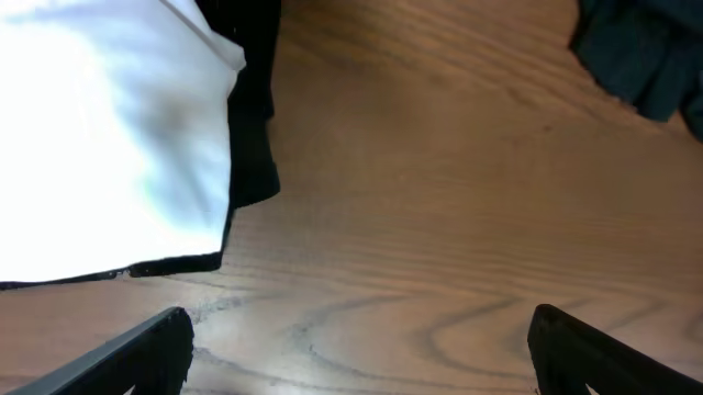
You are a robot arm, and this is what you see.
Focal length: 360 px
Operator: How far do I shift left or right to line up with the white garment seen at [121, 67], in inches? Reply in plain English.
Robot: The off-center distance of the white garment seen at [121, 67] from the gripper centerline is 3.8 inches to the left.
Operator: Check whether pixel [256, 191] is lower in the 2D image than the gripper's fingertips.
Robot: No.
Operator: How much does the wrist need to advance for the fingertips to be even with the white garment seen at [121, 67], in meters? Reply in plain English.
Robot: Measured along the approach axis, the fingertips are short of the white garment seen at [121, 67] by 0.086 meters.
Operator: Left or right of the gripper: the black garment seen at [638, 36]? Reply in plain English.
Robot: To reach the black garment seen at [638, 36], the hand has to go right.
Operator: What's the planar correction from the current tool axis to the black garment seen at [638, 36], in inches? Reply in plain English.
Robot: In the end effector's frame, pointing the fingers straight at the black garment seen at [638, 36] calls for a shift of 10.0 inches to the right and 2.5 inches up.
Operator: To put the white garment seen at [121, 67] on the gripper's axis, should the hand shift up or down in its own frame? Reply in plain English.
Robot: In the gripper's frame, pointing straight at the white garment seen at [121, 67] requires the gripper to move up.
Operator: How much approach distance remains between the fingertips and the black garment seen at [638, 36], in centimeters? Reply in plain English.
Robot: Measured along the approach axis, the fingertips are short of the black garment seen at [638, 36] by 27.6 centimeters.
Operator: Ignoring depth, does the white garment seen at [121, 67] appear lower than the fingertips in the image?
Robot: No.
